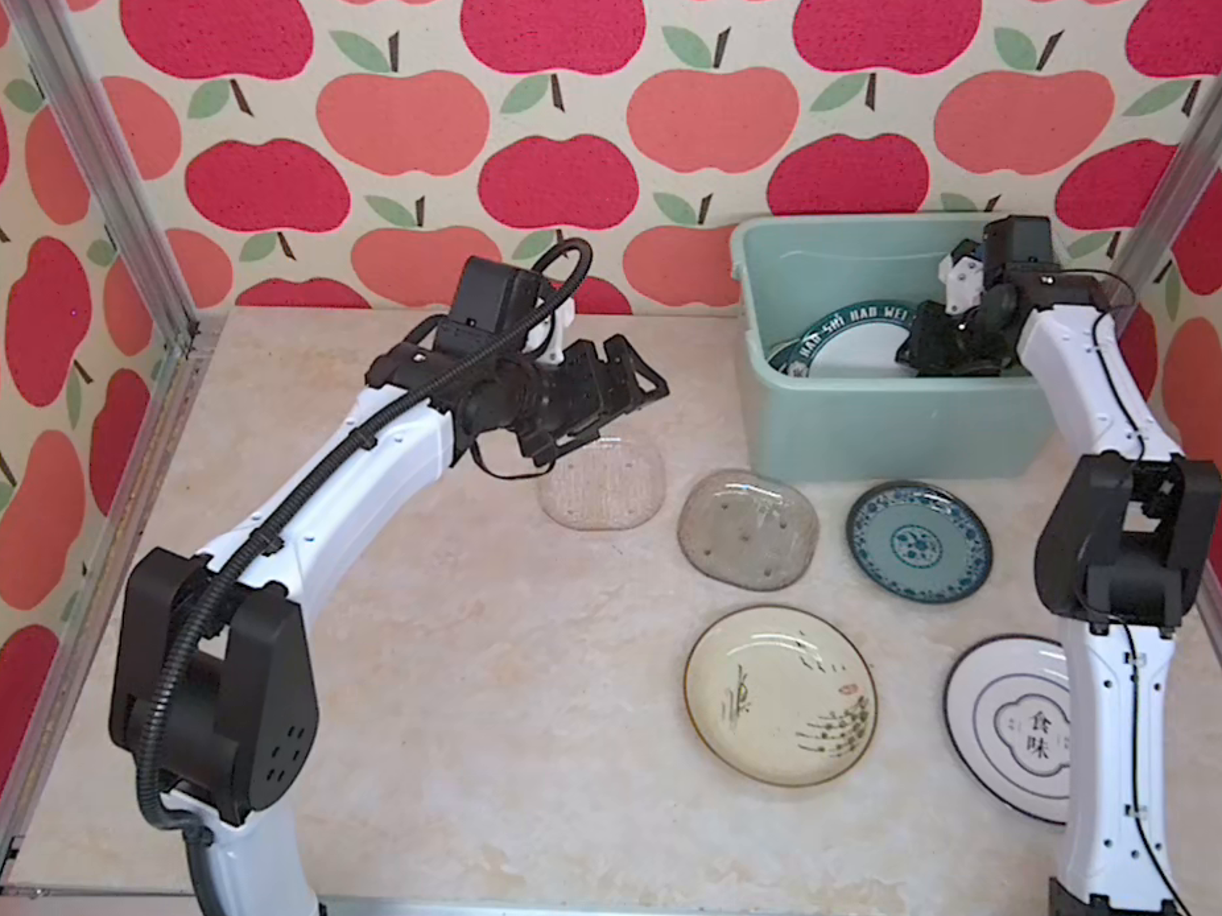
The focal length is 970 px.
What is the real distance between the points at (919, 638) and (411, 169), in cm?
74.8
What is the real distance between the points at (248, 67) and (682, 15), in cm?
45.5
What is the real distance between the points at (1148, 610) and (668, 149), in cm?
67.1
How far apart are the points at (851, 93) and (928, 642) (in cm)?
58.1
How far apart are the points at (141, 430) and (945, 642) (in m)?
0.962
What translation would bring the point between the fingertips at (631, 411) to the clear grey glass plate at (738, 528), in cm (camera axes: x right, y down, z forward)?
12.3, 12.7, 17.4
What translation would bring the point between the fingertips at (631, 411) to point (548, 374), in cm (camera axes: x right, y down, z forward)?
-7.1, -2.9, -10.4
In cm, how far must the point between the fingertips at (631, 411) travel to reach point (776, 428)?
20.7
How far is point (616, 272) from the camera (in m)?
1.220
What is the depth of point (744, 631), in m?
0.937
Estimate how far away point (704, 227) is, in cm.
116.4
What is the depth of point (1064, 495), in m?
0.695
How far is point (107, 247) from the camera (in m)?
1.123
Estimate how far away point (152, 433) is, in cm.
119.5
